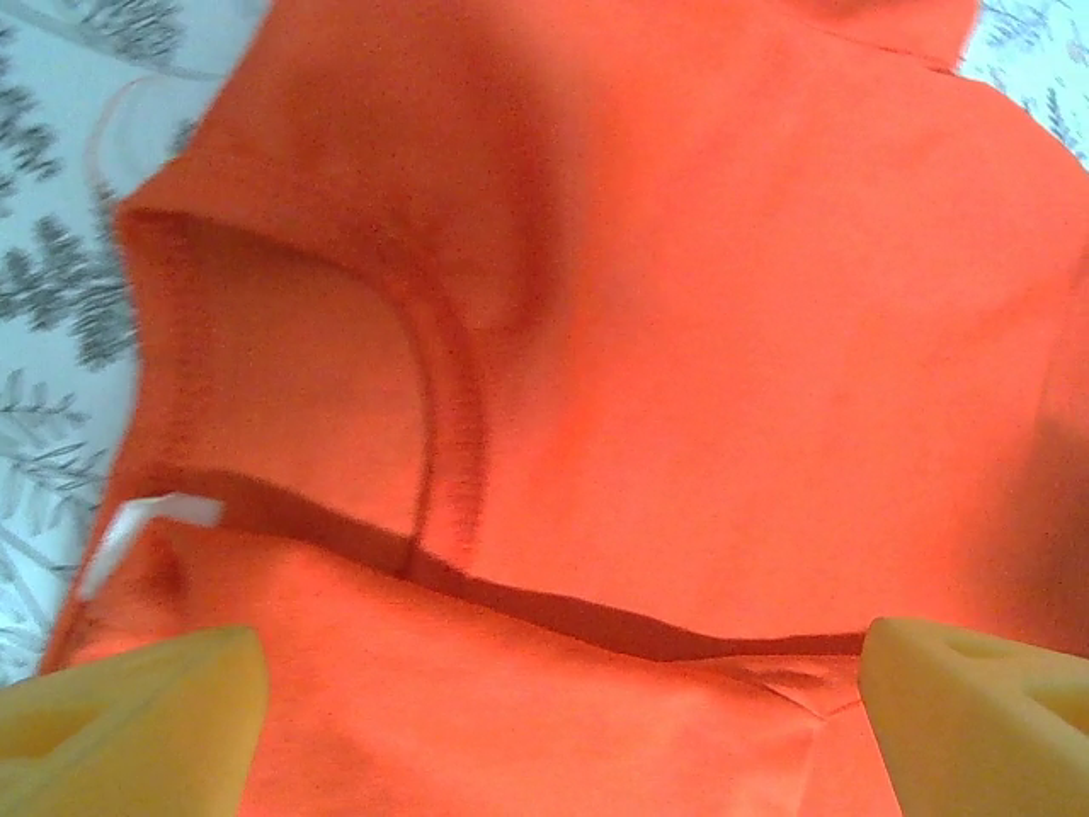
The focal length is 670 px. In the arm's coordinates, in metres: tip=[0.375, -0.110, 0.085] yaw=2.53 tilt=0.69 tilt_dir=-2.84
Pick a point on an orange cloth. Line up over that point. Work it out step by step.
Orange cloth: pixel (625, 327)
Where the gripper would land: (437, 581)
Gap right in the picture: about 0.054 m
Gap up in the picture: about 0.062 m
Picture right, in the arm's axes = (cos(yaw), sin(yaw)) = (cos(2.53), sin(2.53)) = (-0.819, 0.574)
Picture up, in the arm's axes = (-sin(yaw), cos(yaw)) = (-0.574, -0.819)
Move = gap right * picture right + gap up * picture up = 0.054 * (-0.819, 0.574) + 0.062 * (-0.574, -0.819) = (-0.080, -0.020) m
Goal = tip + move = (0.375, -0.110) + (-0.080, -0.020) = (0.295, -0.130) m
Distance to move = sqrt((-0.080)^2 + (-0.020)^2) = 0.082 m
Lined up already (within 0.02 m)? 0.082 >= 0.02, so no
